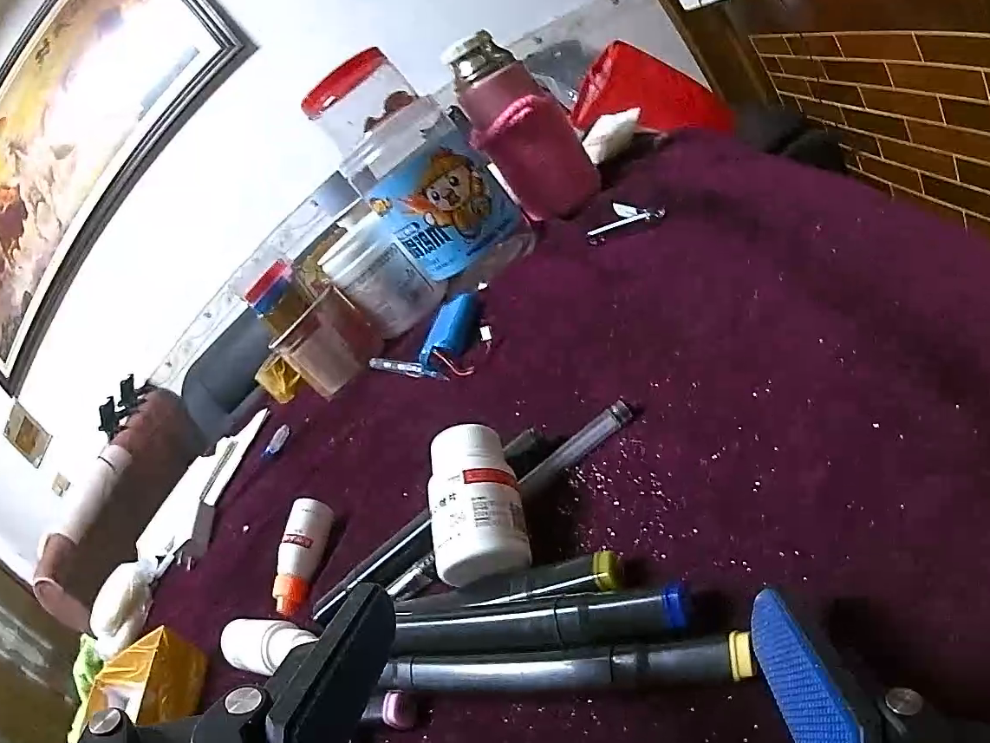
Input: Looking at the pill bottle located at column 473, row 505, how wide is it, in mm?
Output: 34 mm
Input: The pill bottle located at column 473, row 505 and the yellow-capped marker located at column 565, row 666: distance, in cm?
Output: 6.5 cm
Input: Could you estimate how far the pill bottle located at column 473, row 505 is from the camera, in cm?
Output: 18.0 cm
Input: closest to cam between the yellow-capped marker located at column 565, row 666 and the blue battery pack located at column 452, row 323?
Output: the yellow-capped marker
